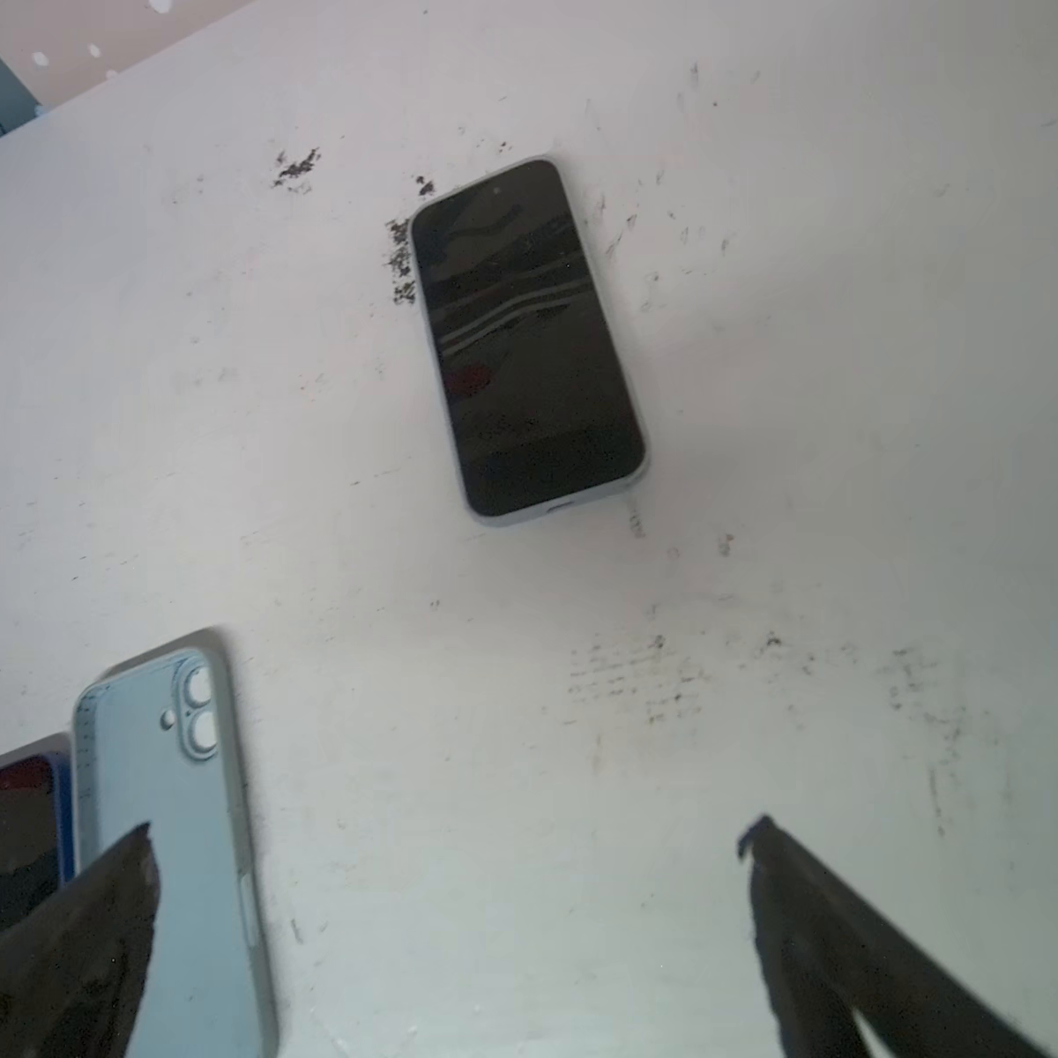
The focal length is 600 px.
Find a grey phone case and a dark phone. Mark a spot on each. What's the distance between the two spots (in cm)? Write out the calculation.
Grey phone case: pixel (154, 773), depth ≈ 25.3 cm
Dark phone: pixel (525, 350), depth ≈ 24.6 cm
Gap across the image ≈ 22.8 cm
Depth gap = 25.3 - 24.6 = 0.7 cm
Distance = √(gap across the image² + depth gap²) = √(22.8² + 0.7²) = 22.8 cm
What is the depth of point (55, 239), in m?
0.365
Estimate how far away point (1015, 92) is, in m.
0.227
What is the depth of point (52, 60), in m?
0.393
